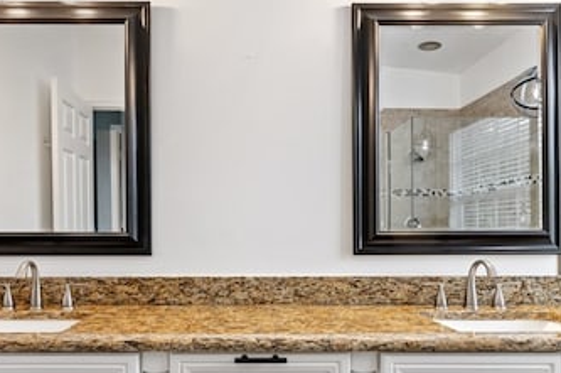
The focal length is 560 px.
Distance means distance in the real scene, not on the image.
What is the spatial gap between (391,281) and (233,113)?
820mm

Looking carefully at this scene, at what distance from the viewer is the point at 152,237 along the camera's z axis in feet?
6.48

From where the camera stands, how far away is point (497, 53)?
2107 millimetres

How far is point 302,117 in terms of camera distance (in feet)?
6.75

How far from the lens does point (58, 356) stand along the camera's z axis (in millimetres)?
1372

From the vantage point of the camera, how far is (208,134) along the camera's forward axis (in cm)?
202

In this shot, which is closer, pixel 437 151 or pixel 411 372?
pixel 411 372

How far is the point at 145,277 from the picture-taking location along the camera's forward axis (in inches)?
77.2

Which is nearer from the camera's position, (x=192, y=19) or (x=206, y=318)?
(x=206, y=318)

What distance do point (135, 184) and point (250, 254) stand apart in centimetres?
48

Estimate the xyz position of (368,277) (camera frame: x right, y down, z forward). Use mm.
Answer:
(308, 328, 2027)

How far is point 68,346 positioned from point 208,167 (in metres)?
0.85

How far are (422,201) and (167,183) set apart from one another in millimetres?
906

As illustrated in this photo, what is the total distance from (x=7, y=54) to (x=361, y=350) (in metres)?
1.56

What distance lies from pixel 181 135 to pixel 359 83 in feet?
2.17

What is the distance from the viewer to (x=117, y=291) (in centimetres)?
194

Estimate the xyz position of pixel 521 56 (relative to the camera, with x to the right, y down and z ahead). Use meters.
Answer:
(0.84, -0.45, 2.11)

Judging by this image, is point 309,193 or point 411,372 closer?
point 411,372

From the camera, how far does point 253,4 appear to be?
207 cm

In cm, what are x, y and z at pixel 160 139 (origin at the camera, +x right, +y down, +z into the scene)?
(-43, -17, 200)

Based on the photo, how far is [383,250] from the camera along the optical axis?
6.64ft
